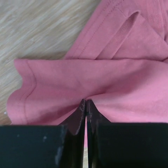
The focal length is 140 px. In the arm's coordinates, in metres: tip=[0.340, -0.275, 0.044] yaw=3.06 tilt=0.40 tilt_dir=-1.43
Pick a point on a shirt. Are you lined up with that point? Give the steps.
Shirt: pixel (118, 80)
Going straight down, the gripper lands at: (88, 94)
Error right in the picture ≈ 0.032 m
Error up in the picture ≈ 0.021 m
Picture right, in the arm's axes = (cos(yaw), sin(yaw)) = (cos(3.06), sin(3.06)) = (-0.997, 0.082)
Picture up, in the arm's axes = (-sin(yaw), cos(yaw)) = (-0.082, -0.997)
Move = error right × picture right + error up × picture up = 0.032 × (-0.997, 0.082) + 0.021 × (-0.082, -0.997) = (-0.034, -0.018) m
New position = tip + move = (0.340, -0.275) + (-0.034, -0.018) = (0.306, -0.293) m
Length of the move = √((-0.034)² + (-0.018)²) = 0.038 m
Lined up (within 0.02 m)? 0.038 ≥ 0.02, so no
